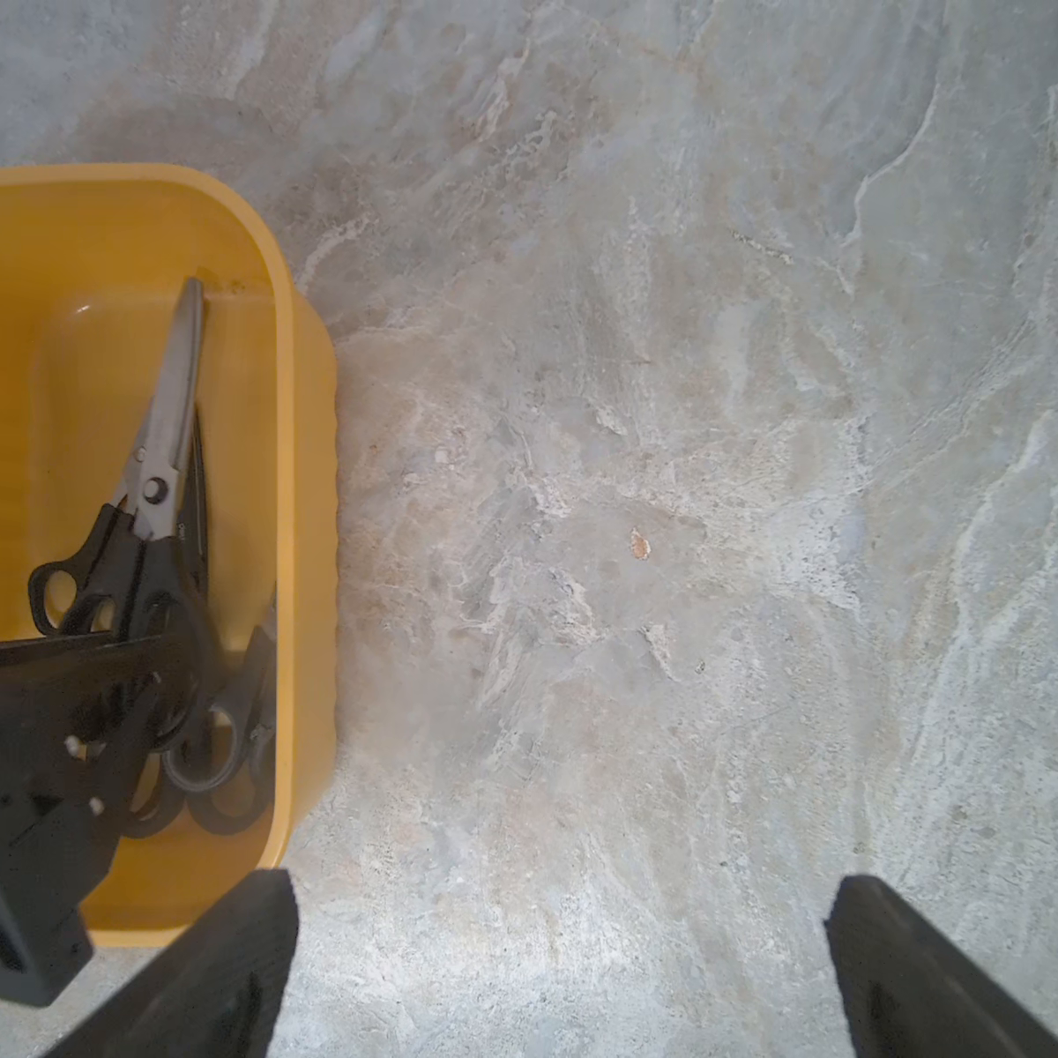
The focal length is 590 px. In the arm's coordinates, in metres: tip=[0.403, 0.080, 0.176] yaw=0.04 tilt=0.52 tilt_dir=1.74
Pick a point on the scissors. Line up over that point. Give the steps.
Scissors: pixel (136, 570)
Spot straight below the gripper: (592, 707)
Gap right in the image: about -0.197 m
Gap up in the image: about 0.055 m
Image right, in the arm's axes = (cos(yaw), sin(yaw)) = (cos(0.04), sin(0.04)) = (0.999, 0.040)
Image up, in the arm's axes = (-sin(yaw), cos(yaw)) = (-0.040, 0.999)
Move = gap right * image right + gap up * image up = -0.197 * (0.999, 0.040) + 0.055 * (-0.040, 0.999) = (-0.199, 0.047) m
New position = tip + move = (0.403, 0.080) + (-0.199, 0.047) = (0.204, 0.127) m
Distance to move = sqrt((-0.199)^2 + 0.047^2) = 0.204 m
Lined up before the move (within 0.02 m)? 0.204 >= 0.02, so no
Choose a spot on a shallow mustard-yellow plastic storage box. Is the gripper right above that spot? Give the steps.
Shallow mustard-yellow plastic storage box: pixel (12, 277)
Spot straight below the gripper: (592, 707)
Gap right in the image: about -0.236 m
Gap up in the image: about 0.167 m
Image right, in the arm's axes = (cos(yaw), sin(yaw)) = (cos(0.04), sin(0.04)) = (0.999, 0.040)
Image up, in the arm's axes = (-sin(yaw), cos(yaw)) = (-0.040, 0.999)
Move = gap right * image right + gap up * image up = -0.236 * (0.999, 0.040) + 0.167 * (-0.040, 0.999) = (-0.242, 0.157) m
New position = tip + move = (0.403, 0.080) + (-0.242, 0.157) = (0.161, 0.237) m
Distance to move = sqrt((-0.242)^2 + 0.157^2) = 0.288 m
Lined up (within 0.02 m)? 0.288 >= 0.02, so no
